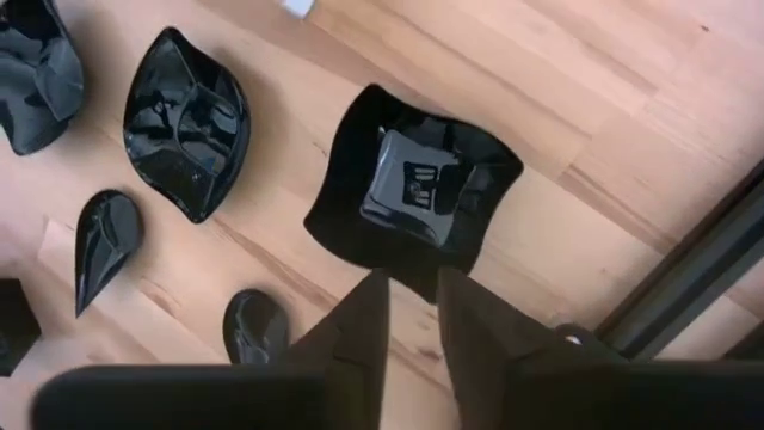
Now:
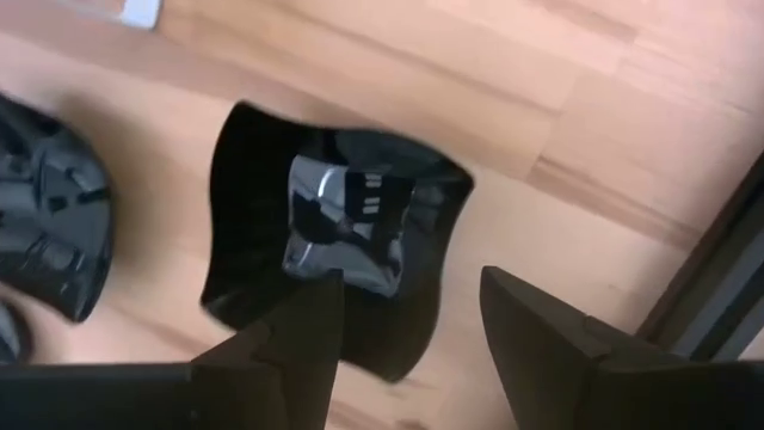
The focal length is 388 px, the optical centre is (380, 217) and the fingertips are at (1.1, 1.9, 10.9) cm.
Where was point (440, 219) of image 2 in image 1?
[487, 197]
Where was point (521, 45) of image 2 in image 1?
[573, 82]
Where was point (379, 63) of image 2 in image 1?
[466, 74]
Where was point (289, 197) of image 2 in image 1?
[378, 160]
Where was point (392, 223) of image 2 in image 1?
[451, 194]
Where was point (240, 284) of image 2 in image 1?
[329, 219]
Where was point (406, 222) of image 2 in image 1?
[462, 195]
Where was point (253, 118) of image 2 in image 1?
[377, 96]
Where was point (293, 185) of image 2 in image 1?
[384, 152]
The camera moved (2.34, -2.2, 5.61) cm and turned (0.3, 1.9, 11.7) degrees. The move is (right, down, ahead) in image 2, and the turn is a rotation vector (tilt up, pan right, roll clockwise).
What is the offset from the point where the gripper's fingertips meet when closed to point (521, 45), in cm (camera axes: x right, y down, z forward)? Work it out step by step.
Match in image 1: (573, 82)
Lens distortion: small
Corrected for the turn = (573, 82) rotated by (-0.3, -1.9, -11.7) degrees = (526, 52)
Shift in y = 52 - 45 = 7 px, too small to triangulate
Depth by eye ≈ 13.8 cm
Right of the camera = (x - centre x) * depth / focal length = (521 - 380) * 13.8 / 388 = 5.0 cm
Down from the camera = (y - centre y) * depth / focal length = (45 - 217) * 13.8 / 388 = -6.1 cm
From the fingertips = (right, down, depth) - fingertips = (5.0, -6.1, 13.8) - (1.1, 1.9, 10.9) = (3.9, -8.0, 2.9) cm
Is that point where the fingertips would close? no
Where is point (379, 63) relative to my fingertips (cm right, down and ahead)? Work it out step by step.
Match in image 1: (466, 74)
Lens distortion: small
Corrected for the turn = (466, 74) rotated by (-0.3, -1.9, -11.7) degrees = (422, 64)
Shift in x = 422 - 379 = 43 px
Pixels from centre = 422 - 380 = 42 px
Depth = (focal length * move right - pixels from centre * move ahead) / shift = (388 * 2.34 - 42 * 5.61) / 43 = (907.92 - 235.62) / 43 = 672.3 / 43 = 15.6 cm
Right of the camera = (x - centre x) * depth / focal length = (379 - 380) * 15.6 / 388 = 0.0 cm
Down from the camera = (y - centre y) * depth / focal length = (63 - 217) * 15.6 / 388 = -6.2 cm
From the fingertips = (right, down, depth) - fingertips = (0.0, -6.2, 15.6) - (1.1, 1.9, 10.9) = (-1.1, -8.1, 4.7) cm
Is that point where the fingertips would close? no
